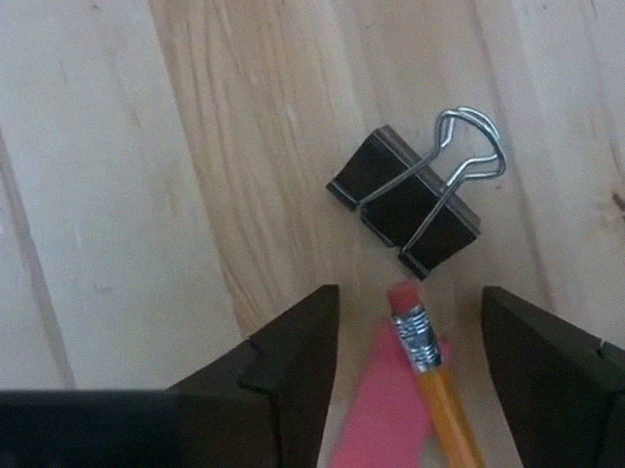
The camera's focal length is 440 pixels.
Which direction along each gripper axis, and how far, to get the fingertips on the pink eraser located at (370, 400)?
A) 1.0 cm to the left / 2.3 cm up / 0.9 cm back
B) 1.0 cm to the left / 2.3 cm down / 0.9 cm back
B) 1.0 cm to the left / 2.3 cm down / 0.9 cm back
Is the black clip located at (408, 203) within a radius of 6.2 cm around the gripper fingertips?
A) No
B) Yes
B) Yes
